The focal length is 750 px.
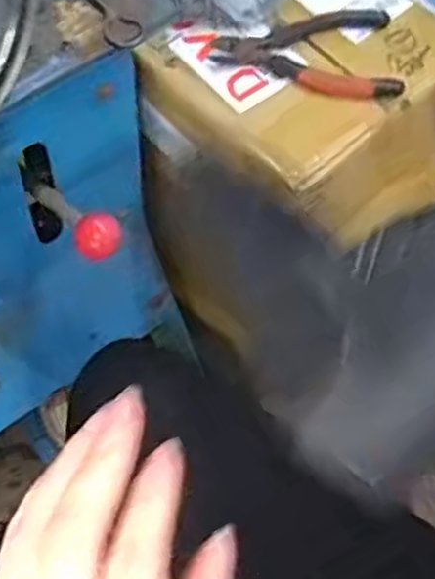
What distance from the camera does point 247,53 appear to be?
2.001 ft

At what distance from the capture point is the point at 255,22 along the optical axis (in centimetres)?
61.7

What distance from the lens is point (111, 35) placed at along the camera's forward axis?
21.48 inches

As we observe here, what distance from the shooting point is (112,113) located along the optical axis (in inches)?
23.52

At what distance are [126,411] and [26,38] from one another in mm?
159

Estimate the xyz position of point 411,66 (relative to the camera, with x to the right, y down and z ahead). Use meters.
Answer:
(0.159, -0.184, 0.624)

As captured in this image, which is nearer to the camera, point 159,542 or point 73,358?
point 159,542

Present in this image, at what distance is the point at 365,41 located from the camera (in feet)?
2.096

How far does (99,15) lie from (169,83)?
0.087 metres

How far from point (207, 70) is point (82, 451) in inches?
17.13

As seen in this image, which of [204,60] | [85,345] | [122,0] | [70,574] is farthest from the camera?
[85,345]

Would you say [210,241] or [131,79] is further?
[210,241]

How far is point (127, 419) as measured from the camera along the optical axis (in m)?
0.251

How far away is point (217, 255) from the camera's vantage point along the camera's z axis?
2.181 ft

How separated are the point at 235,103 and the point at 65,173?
0.151 meters

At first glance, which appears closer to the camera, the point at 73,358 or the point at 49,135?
the point at 49,135

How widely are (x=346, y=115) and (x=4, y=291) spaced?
334mm

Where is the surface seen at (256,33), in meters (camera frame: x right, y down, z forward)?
(0.032, -0.211, 0.622)

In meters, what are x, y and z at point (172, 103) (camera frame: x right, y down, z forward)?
(-0.038, -0.156, 0.627)

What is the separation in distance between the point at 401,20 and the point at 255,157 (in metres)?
0.195

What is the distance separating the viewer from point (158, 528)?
0.229 m

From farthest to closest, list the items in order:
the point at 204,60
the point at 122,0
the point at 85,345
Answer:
the point at 85,345, the point at 204,60, the point at 122,0

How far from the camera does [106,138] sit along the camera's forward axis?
613 mm
